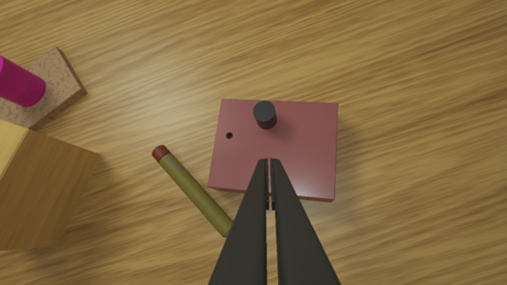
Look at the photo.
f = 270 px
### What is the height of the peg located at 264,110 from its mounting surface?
1.5 cm

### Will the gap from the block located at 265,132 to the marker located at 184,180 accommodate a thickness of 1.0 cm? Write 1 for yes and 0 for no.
0

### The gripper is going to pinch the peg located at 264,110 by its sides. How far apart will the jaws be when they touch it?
1.4 cm

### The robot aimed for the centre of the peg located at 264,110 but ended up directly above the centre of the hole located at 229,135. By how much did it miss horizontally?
2.8 cm

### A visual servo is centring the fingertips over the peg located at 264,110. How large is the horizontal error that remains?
4.0 cm

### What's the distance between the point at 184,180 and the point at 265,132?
6.6 cm

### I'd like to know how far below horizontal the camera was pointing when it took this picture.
71 deg

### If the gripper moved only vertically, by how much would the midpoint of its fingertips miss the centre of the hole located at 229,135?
4.4 cm

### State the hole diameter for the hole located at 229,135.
0.5 cm

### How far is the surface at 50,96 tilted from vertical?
90 deg

